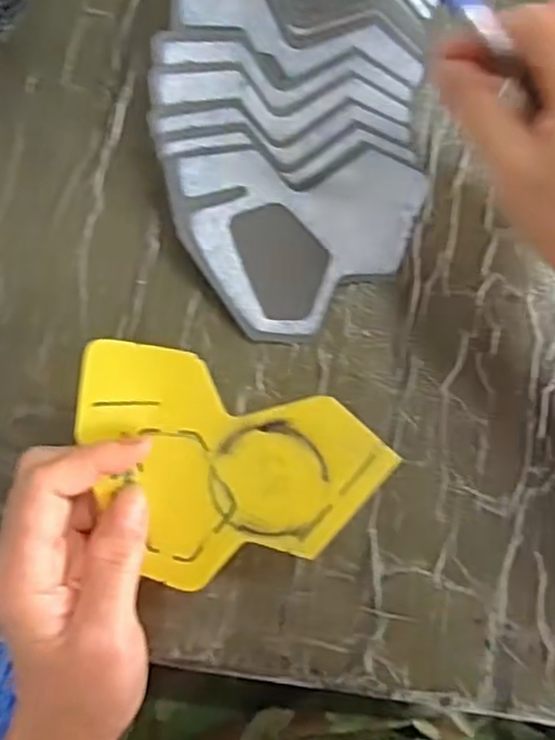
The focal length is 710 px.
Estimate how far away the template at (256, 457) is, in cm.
29.4
